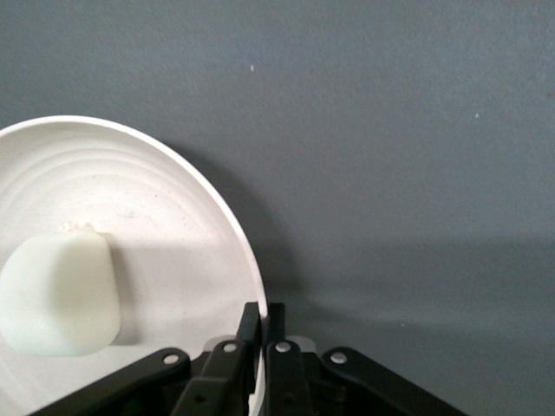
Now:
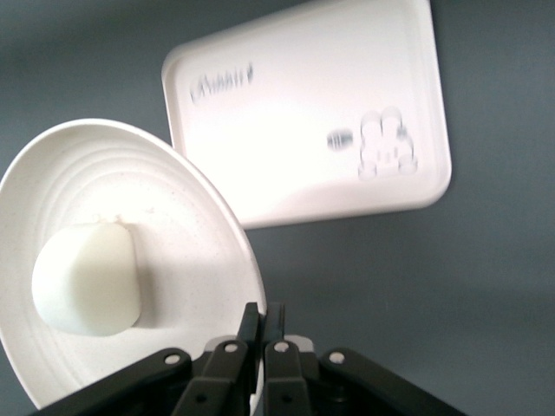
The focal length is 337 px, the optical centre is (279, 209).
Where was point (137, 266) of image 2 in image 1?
moved
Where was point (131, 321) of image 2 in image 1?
moved
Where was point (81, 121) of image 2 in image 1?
moved
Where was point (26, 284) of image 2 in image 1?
out of view
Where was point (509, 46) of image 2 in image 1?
out of view
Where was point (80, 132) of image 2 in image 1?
moved
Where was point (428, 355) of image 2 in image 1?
[333, 174]
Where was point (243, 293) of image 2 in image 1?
moved
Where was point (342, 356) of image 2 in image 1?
on the gripper
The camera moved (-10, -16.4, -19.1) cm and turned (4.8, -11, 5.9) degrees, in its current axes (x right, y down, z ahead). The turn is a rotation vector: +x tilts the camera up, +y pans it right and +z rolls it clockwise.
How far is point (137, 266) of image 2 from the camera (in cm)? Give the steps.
Match in image 1: it moved, so can't triangulate
Estimated depth ≈ 19.8 cm
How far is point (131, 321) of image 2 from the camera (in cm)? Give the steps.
Match in image 1: it moved, so can't triangulate
Estimated depth ≈ 19.4 cm
